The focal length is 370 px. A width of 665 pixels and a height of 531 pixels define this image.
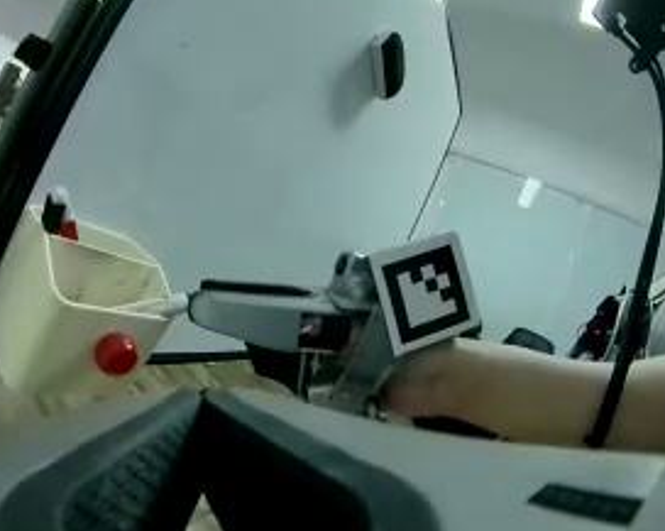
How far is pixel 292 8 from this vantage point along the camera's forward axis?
369mm

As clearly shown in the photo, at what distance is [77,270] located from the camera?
0.23m

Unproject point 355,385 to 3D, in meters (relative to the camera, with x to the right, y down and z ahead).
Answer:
(0.018, 0.081, 0.259)

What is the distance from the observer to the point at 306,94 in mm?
462

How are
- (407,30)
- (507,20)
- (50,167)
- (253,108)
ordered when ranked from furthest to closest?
1. (507,20)
2. (407,30)
3. (253,108)
4. (50,167)

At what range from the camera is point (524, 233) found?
3.24 meters

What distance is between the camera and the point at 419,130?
3.056 ft

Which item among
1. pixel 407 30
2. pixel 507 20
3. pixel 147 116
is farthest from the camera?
pixel 507 20

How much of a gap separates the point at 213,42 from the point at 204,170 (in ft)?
0.44

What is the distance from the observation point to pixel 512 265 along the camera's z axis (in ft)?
10.70

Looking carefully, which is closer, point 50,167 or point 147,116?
point 50,167

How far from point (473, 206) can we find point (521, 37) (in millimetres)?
1649

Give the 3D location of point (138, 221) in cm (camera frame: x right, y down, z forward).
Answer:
(-18.4, -4.0, 32.0)

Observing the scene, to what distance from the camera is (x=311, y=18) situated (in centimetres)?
40.6

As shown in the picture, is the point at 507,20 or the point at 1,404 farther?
the point at 507,20

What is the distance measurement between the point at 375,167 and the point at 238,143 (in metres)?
0.43

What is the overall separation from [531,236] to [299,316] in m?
3.44

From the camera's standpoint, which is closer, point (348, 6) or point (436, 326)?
point (436, 326)

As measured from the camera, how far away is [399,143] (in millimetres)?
842

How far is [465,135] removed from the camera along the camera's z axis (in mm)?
3328

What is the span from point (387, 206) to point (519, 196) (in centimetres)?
277.6

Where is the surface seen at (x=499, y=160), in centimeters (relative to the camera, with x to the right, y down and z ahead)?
(150.0, -86.1, 327.1)

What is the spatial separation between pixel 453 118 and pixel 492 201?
2.32m
